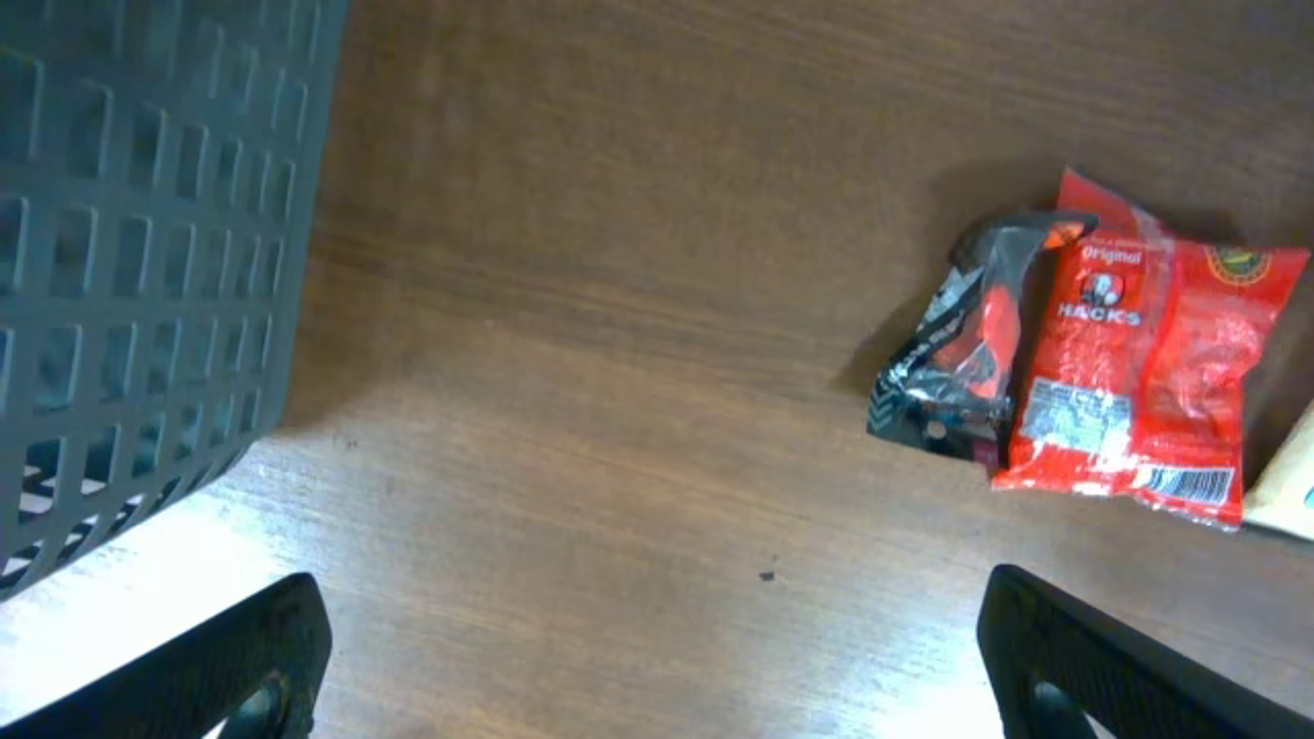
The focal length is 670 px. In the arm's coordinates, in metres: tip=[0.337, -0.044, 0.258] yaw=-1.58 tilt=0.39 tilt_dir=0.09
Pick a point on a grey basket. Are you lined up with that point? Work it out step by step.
Grey basket: pixel (167, 93)
Where the gripper would land: (678, 401)
Offset right in the picture: about -0.173 m
Offset up in the picture: about 0.117 m
Picture right, in the arm's axes = (cos(yaw), sin(yaw)) = (cos(-1.58), sin(-1.58)) = (-0.009, -1.000)
Picture up, in the arm's axes = (-sin(yaw), cos(yaw)) = (1.000, -0.009)
Move = offset right * picture right + offset up * picture up = -0.173 * (-0.009, -1.000) + 0.117 * (1.000, -0.009) = (0.119, 0.172) m
New position = tip + move = (0.337, -0.044) + (0.119, 0.172) = (0.456, 0.128) m
Distance to move = sqrt(0.119^2 + 0.172^2) = 0.209 m
Lined up (within 0.02 m)? 0.209 >= 0.02, so no
